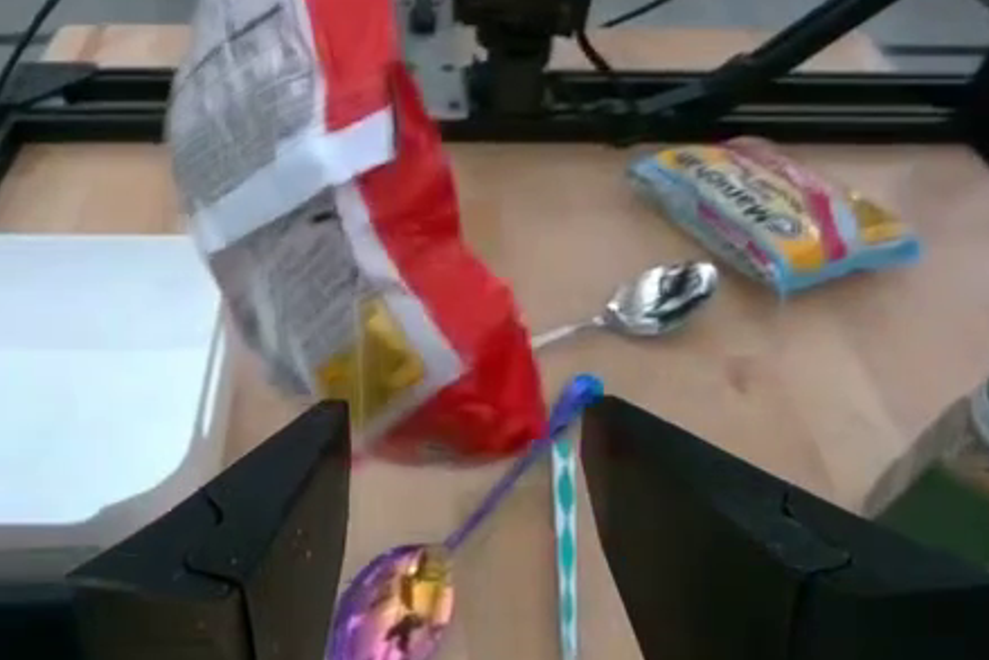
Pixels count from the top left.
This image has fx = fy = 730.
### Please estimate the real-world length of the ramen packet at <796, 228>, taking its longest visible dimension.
Estimated 14.3 cm.

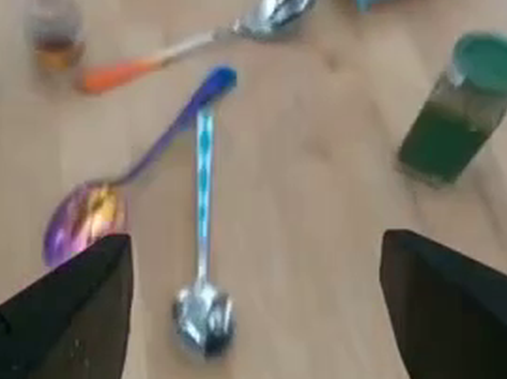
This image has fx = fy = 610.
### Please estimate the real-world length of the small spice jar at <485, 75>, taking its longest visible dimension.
Estimated 10.7 cm.

